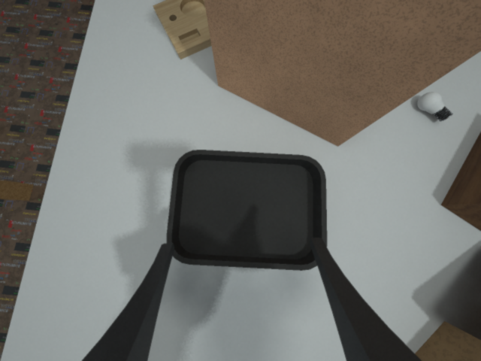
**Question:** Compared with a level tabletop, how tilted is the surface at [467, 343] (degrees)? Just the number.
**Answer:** 90

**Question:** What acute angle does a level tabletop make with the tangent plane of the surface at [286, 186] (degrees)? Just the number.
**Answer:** 0

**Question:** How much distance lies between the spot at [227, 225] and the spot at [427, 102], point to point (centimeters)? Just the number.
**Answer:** 24.5

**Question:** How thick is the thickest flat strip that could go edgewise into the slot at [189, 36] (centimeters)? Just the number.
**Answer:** 1.1

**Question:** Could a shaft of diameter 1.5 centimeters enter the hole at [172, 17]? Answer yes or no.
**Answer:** No

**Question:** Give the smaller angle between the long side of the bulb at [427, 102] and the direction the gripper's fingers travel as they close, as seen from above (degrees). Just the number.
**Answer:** 52

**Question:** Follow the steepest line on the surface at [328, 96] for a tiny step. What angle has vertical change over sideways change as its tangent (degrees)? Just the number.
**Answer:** 90

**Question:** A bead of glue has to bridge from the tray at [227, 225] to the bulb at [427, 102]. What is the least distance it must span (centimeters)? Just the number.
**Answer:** 13.9

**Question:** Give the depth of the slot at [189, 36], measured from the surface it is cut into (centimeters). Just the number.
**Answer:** 0.5

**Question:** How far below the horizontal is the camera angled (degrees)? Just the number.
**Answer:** 81

